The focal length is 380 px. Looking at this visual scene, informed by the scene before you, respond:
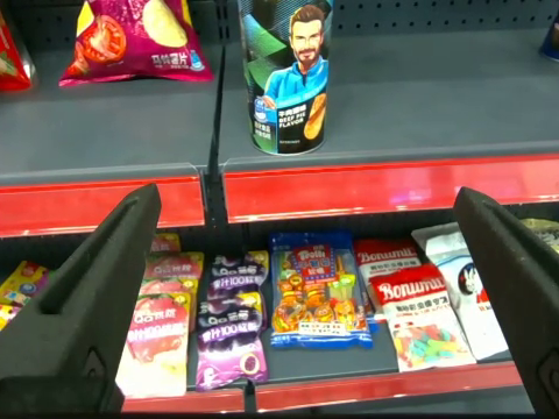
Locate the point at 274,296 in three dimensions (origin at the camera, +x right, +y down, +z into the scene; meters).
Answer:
(-0.008, 0.151, 0.652)

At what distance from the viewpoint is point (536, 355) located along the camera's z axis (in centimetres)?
8.5

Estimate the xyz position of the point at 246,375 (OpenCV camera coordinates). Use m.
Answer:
(-0.050, 0.255, 0.574)

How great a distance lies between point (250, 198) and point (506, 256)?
218 mm

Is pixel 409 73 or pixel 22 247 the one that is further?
pixel 22 247

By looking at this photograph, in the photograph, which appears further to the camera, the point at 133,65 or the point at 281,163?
the point at 133,65

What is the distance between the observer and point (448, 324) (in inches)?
24.26

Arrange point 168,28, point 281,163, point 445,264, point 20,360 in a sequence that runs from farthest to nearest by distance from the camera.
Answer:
point 445,264 > point 168,28 > point 281,163 > point 20,360

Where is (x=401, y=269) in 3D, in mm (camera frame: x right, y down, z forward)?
(223, 110, 684)

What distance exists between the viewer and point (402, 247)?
0.737 m

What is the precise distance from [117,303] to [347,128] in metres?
0.279

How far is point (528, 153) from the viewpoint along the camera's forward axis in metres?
0.301

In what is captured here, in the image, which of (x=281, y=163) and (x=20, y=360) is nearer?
(x=20, y=360)

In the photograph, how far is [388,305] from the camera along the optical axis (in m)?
0.634

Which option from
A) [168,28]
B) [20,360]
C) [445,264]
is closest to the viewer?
[20,360]

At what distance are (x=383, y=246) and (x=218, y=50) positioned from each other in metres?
0.476

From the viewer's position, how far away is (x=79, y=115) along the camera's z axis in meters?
0.376

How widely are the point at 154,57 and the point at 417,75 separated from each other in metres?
0.290

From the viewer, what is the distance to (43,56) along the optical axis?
0.496 meters

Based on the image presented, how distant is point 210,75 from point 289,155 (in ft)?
0.589

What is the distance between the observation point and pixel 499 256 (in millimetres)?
100

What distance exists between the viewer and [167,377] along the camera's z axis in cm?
57.9

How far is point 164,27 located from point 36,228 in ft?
0.781
